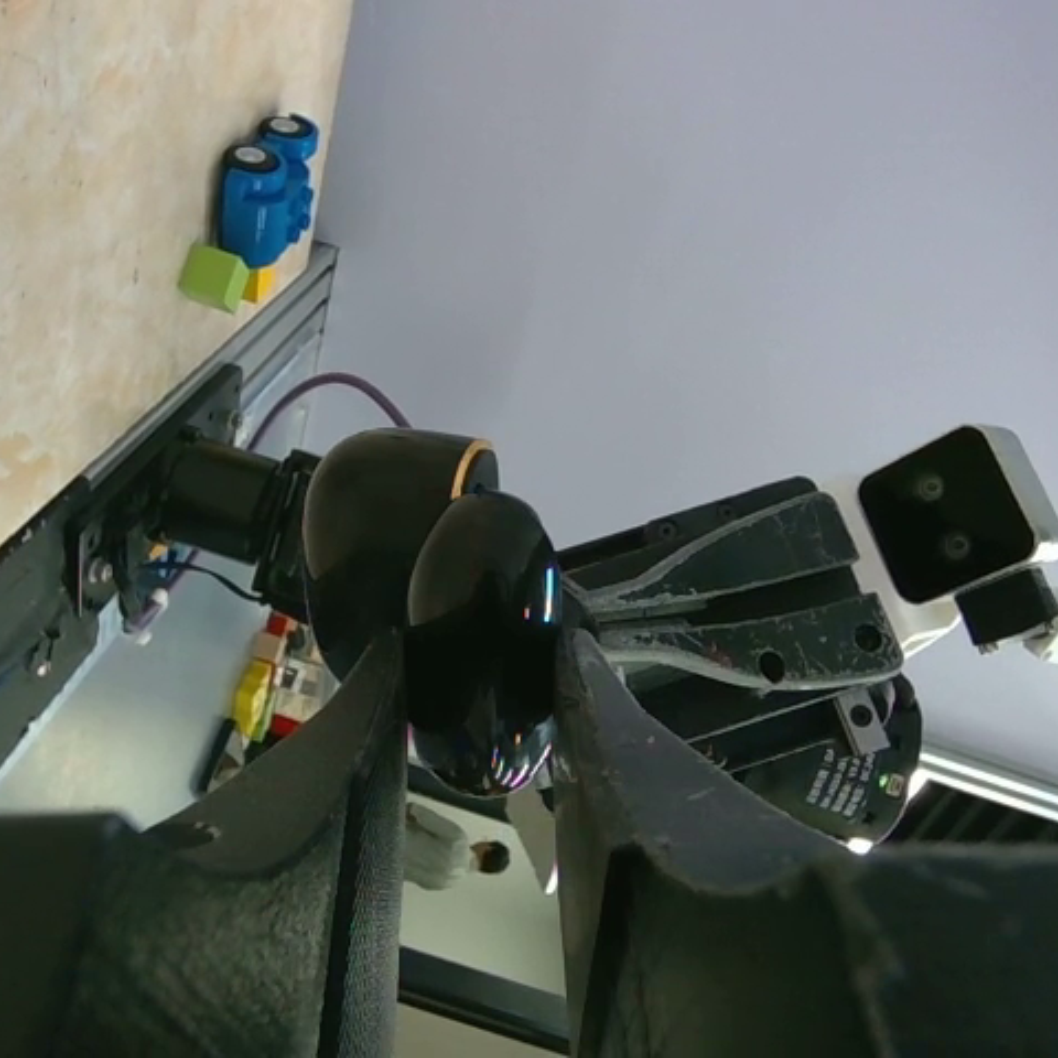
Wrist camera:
1. Figure out the length of the blue toy car. (in millimetres) A rough figure will do. Return JSON.
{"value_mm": 87}
2. Please tell me the depth of the blue toy car as seen from the camera. (in millimetres) A rough figure will do. Return JSON.
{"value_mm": 497}
